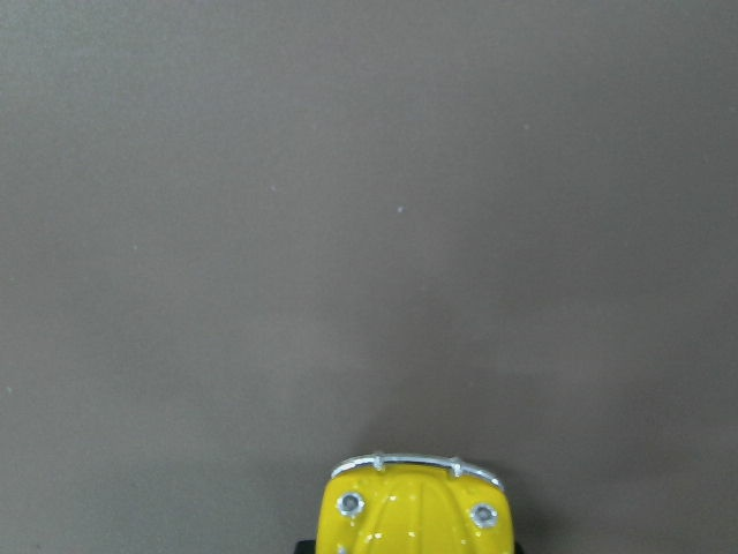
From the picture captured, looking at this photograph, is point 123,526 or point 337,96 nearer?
point 337,96

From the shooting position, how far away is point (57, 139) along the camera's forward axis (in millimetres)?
152

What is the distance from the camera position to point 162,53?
14.6cm

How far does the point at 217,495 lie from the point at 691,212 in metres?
0.157

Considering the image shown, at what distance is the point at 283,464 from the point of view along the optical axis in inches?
6.29

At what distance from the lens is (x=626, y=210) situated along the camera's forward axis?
5.57 inches

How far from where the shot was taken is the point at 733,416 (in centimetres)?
14.6

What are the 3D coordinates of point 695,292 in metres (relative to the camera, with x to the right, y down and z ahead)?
(0.087, 0.004, 0.143)

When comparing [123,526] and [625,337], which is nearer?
[625,337]

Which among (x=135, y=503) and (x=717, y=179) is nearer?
(x=717, y=179)

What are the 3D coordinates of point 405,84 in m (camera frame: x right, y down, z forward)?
(0.010, -0.052, 0.142)

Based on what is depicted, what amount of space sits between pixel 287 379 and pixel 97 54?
105mm

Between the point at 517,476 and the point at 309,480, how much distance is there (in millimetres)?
61

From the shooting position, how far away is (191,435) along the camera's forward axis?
6.34 inches

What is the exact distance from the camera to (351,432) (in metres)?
0.156

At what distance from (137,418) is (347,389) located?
65mm

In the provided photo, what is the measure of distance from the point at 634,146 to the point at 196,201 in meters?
0.119

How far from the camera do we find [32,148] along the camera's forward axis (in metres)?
0.153

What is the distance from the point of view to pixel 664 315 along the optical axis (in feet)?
0.473

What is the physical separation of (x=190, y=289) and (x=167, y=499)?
0.218ft

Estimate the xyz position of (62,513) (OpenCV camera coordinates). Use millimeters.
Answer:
(-97, 74, 168)
